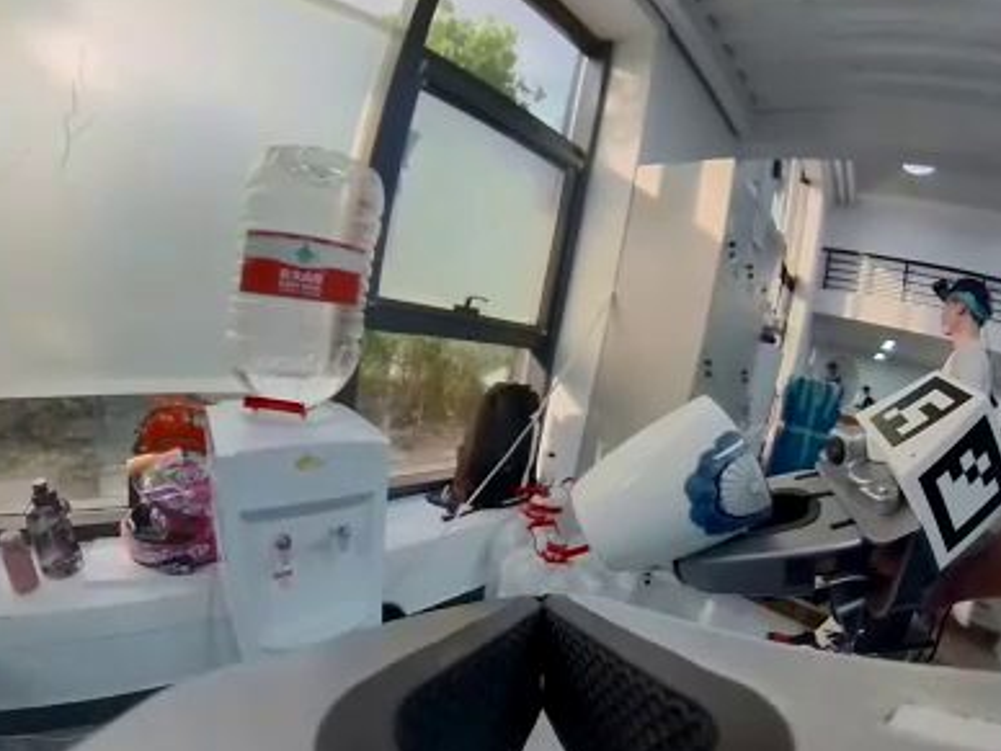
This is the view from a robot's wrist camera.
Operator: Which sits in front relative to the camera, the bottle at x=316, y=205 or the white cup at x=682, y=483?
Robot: The white cup.
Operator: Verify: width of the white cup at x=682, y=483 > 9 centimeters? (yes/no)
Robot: No.
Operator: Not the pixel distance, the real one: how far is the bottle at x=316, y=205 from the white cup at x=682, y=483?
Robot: 66.3 centimeters.
